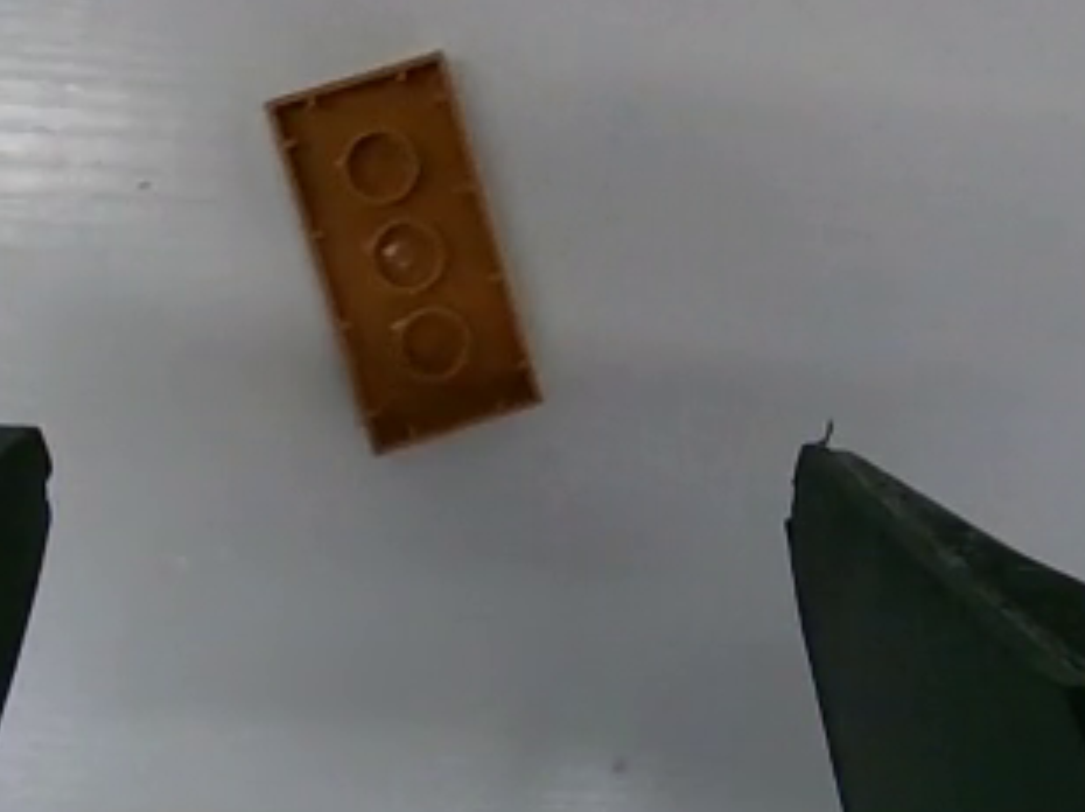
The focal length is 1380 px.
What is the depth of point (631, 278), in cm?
25.4
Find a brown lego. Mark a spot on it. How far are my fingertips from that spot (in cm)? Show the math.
Where the fingertips would meet: pixel (409, 471), depth ≈ 14.9 cm
Brown lego: pixel (376, 148), depth ≈ 24.0 cm
Forward = object depth - fingertip depth = 24.0 - 14.9 = 9.1 cm
Right of the fingertips ≈ -0.9 cm
Down from the fingertips ≈ -4.6 cm
Distance = √(forward² + right² + down²) = √(9.1² + (-0.9)² + (-4.6)²) = 10.2 cm
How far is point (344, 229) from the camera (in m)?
0.242
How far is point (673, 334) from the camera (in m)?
0.257
